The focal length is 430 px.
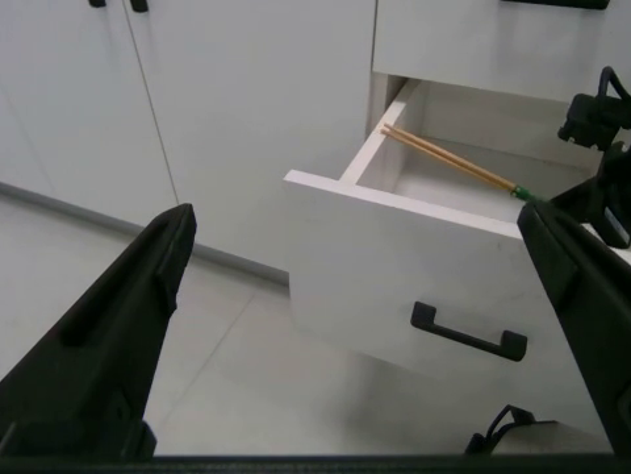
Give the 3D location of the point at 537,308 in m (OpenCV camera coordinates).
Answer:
(0.183, 0.059, 0.347)

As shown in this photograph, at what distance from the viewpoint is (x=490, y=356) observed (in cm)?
40.1

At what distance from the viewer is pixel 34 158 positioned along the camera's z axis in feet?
3.181

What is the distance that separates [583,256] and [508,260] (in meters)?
0.245

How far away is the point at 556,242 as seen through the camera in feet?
0.358

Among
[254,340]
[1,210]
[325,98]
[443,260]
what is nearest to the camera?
[443,260]

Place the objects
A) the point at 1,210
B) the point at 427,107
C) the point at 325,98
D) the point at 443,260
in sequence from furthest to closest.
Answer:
the point at 1,210 → the point at 427,107 → the point at 325,98 → the point at 443,260

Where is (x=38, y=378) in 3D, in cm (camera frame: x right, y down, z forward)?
(-4.6, 2.4, 7.3)

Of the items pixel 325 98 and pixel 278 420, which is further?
pixel 278 420

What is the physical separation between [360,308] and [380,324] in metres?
0.027

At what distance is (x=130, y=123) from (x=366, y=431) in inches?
27.00

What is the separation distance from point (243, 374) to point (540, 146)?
25.97 inches

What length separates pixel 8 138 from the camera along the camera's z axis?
0.966 m

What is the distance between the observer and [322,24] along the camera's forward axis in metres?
0.549

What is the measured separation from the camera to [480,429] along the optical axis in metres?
0.734

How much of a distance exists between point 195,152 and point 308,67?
11.02 inches

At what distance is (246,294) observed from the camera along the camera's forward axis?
93.5 cm

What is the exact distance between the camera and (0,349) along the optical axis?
0.859 meters

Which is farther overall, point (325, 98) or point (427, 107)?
point (427, 107)

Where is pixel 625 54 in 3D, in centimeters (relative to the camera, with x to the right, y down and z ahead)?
(32.7, -19.2, 44.3)

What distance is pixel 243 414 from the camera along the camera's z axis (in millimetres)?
762

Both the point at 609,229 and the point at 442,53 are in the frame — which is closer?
the point at 609,229

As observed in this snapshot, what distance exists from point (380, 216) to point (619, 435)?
27.6 centimetres
